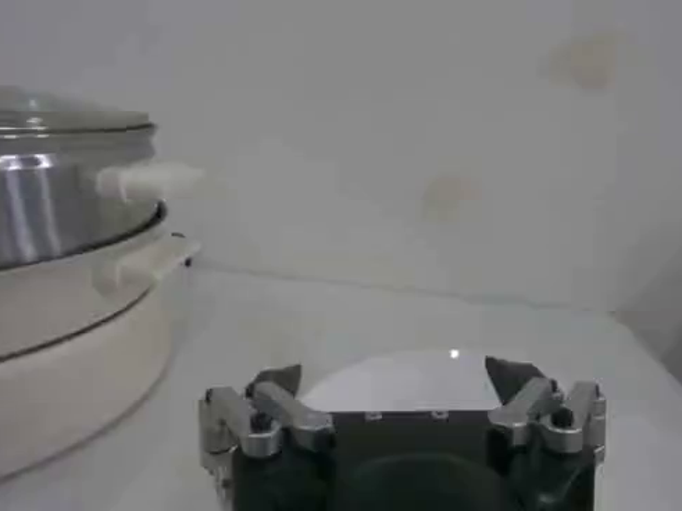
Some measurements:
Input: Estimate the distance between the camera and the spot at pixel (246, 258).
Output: 67.1 cm
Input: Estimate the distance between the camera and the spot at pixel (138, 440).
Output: 35.4 cm
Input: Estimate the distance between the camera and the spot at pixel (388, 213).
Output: 61.2 cm
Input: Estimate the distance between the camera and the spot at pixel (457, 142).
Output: 56.7 cm
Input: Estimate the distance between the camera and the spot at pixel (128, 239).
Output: 32.7 cm
